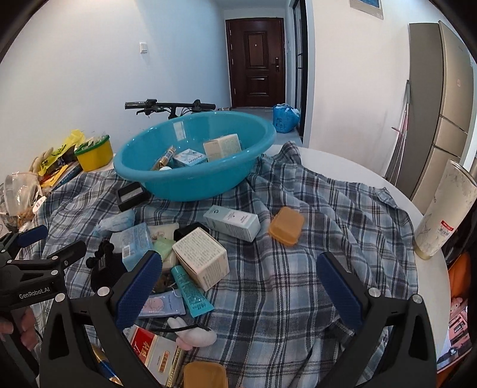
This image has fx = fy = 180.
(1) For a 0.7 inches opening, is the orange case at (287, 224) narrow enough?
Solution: No
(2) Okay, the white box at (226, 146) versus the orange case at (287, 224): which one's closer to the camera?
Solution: orange case
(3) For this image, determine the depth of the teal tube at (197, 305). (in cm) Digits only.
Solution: 18
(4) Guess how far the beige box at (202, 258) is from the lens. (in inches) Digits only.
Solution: 7
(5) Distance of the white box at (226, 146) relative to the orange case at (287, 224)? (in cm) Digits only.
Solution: 22
